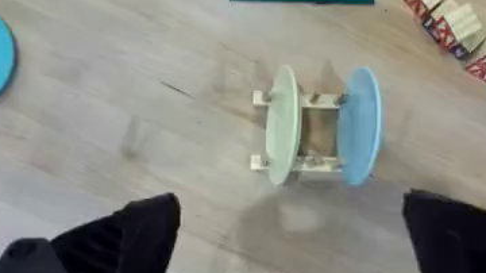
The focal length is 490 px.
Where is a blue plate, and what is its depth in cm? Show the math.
Position in the image: (363, 123)
Edge pixels: (356, 185), (364, 66)
Apparent size = sqrt((364 - 356)^2 + (185 - 66)^2) = 119 px
Real size ≈ 11.0 cm
Distance from the camera = focal length * real size / apparent size = 490 * 11.0 / 119 = 45.3 cm
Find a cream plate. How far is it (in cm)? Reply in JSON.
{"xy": [281, 123], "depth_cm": 47.4}
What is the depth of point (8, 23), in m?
0.522
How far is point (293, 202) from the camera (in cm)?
53.0
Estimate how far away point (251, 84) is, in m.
0.535
